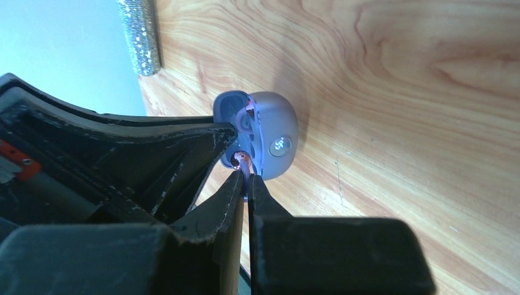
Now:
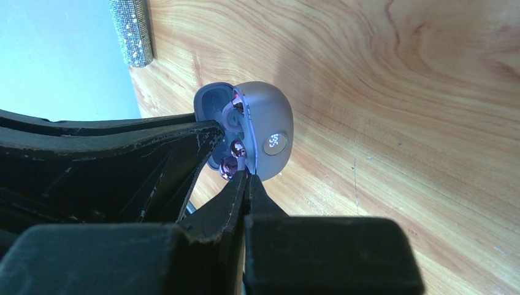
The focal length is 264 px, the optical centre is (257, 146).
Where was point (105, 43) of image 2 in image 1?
[116, 53]
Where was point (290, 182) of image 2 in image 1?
[284, 178]
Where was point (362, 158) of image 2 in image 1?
[343, 154]
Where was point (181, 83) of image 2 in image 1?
[187, 91]
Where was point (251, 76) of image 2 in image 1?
[248, 83]
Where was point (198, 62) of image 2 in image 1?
[202, 71]
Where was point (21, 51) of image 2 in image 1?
[40, 62]
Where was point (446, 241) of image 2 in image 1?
[413, 224]
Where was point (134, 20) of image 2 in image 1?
[144, 33]
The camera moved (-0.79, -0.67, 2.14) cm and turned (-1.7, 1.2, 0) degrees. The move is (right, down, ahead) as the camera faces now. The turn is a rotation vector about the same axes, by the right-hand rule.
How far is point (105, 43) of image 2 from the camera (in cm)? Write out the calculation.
Same point in image 1: (116, 53)
Lens distortion: small
Without the rotation = (116, 53) rotated by (1.7, -1.2, 0) degrees = (107, 43)
Shift in x = 107 - 105 = 2 px, too small to triangulate
Depth: about 53.7 cm
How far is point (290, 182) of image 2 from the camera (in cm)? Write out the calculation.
Same point in image 1: (284, 178)
Lens distortion: small
Without the rotation = (284, 178) rotated by (1.7, -1.2, 0) degrees = (278, 170)
Shift in x = 278 - 290 = -12 px
Pixels from centre = 278 - 257 = 21 px
Depth = (focal length * move right - pixels from centre * move ahead) / shift = (264 * (-0.79) - 21 * 2.14) / (-12) = (-208.56 - 44.94) / (-12) = -253.5 / (-12) = 21.1 cm
